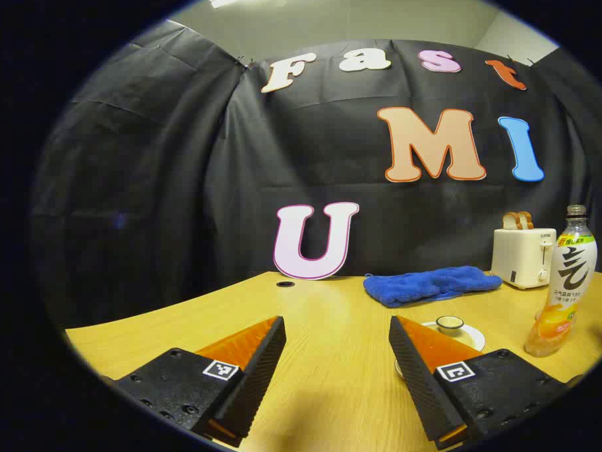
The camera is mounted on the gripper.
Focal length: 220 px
Guess how far pixel <289, 91> is from the lens. I need it in mm. Tell me briefly.
Answer: From the lens, pixel <289, 91> is about 867 mm away.
How much farther off is pixel <250, 115> than pixel <523, 221> (mm)? Tell me briefly.
Answer: Relative to pixel <523, 221>, pixel <250, 115> is further back by 578 mm.
How far does pixel <290, 80> lie from the point of view of this shot (mm)? Tell me briefly.
Answer: Pixel <290, 80> has a depth from the camera of 870 mm.
